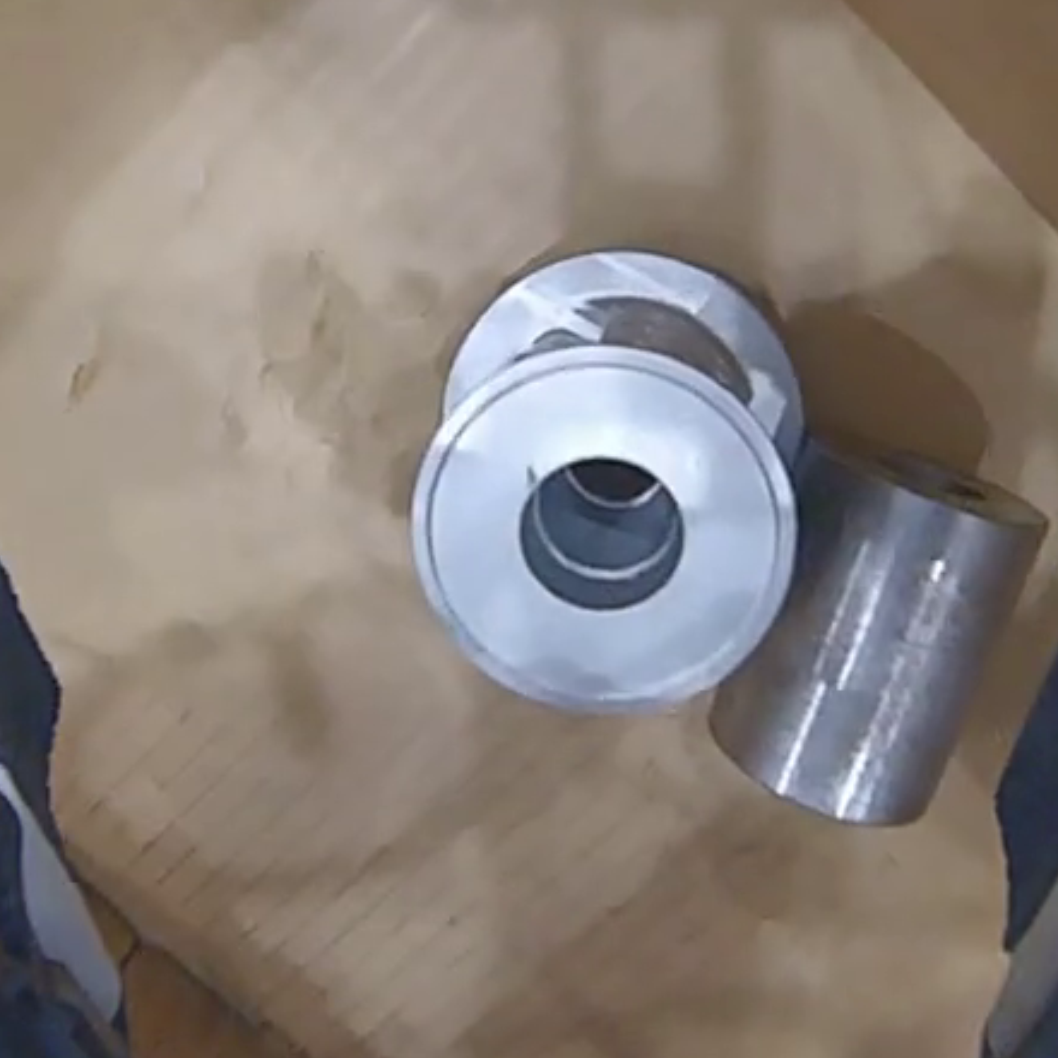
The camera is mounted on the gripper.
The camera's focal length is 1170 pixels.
To reach the small cylinder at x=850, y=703, does the spool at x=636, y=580 need to go left or right, judging by the image?
Right.
Looking at this image, is the spool too wide for a gripper whose fingers open to 7.5cm? Yes or no?
No.
